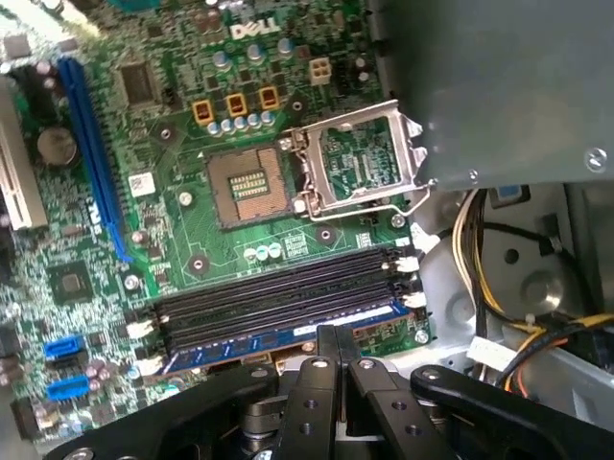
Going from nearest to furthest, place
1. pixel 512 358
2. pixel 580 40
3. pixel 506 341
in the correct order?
pixel 580 40 < pixel 512 358 < pixel 506 341

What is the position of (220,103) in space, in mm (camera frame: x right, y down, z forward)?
(-49, -73, 210)

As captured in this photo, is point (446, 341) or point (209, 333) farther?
point (446, 341)

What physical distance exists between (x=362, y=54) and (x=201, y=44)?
9.0 centimetres

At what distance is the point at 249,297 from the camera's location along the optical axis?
21.6 centimetres

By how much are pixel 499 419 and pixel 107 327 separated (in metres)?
0.206

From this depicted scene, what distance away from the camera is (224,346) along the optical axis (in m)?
0.209

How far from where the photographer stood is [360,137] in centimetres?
21.9

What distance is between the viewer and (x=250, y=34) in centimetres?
21.0

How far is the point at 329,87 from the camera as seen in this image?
0.215m

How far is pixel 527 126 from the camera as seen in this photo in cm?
11.8

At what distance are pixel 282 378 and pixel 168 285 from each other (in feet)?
0.411

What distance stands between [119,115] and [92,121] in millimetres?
14

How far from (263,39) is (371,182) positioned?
10.1cm

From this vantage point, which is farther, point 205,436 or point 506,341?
point 506,341

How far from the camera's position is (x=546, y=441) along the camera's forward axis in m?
0.079

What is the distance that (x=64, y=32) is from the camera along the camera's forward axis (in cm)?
20.2

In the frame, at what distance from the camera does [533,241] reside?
24.2cm

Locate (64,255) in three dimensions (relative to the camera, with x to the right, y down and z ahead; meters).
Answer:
(-0.137, 0.012, 0.212)

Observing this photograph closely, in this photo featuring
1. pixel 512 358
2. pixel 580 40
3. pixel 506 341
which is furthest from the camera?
pixel 506 341

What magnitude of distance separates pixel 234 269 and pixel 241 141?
0.241 feet

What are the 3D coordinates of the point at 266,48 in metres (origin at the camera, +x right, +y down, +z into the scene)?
(-0.023, -0.104, 0.211)

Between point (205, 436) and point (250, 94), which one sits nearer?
point (205, 436)
